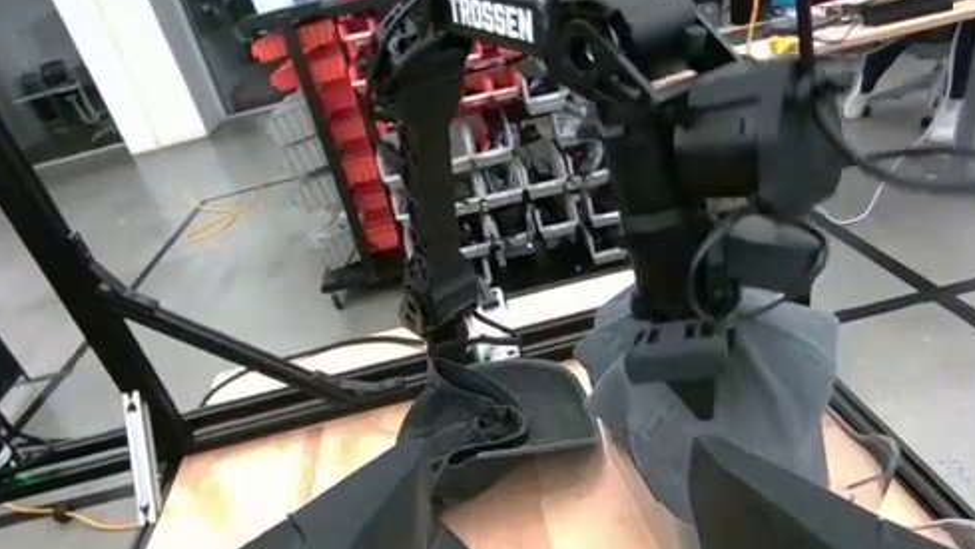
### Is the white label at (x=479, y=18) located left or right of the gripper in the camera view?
Left

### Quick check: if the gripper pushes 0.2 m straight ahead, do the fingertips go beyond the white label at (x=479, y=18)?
No

